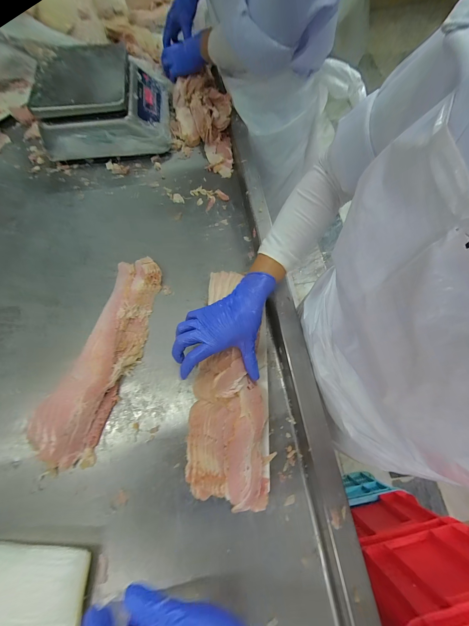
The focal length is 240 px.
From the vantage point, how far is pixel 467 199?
0.11 meters

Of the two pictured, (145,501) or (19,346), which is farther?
(19,346)

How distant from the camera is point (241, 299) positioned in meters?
0.35

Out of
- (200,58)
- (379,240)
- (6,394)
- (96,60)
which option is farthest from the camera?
(200,58)

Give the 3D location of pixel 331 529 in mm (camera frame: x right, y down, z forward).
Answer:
(121, 267, 297)

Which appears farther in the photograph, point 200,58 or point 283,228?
point 200,58

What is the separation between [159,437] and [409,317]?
1.175 feet

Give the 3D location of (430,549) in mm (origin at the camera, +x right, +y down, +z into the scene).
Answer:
(450, 541, 549)

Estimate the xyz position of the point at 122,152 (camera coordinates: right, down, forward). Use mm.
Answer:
(-257, -366, 547)

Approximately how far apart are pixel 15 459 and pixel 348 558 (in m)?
0.47

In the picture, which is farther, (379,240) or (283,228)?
(283,228)

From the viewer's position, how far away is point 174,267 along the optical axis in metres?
0.46

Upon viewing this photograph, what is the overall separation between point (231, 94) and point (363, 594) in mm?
868

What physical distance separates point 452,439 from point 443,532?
0.74 meters

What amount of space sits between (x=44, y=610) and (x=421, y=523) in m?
0.81

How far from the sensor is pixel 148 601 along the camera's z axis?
0.590 ft

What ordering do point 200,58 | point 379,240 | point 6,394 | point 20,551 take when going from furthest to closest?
point 200,58
point 6,394
point 20,551
point 379,240

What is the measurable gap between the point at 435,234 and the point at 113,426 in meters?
0.44

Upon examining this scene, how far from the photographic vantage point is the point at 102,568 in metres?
0.31

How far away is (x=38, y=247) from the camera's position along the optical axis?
0.48 metres

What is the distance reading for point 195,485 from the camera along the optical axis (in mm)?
318

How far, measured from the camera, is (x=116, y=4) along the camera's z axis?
2.250ft

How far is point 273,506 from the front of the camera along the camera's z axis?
0.33 meters
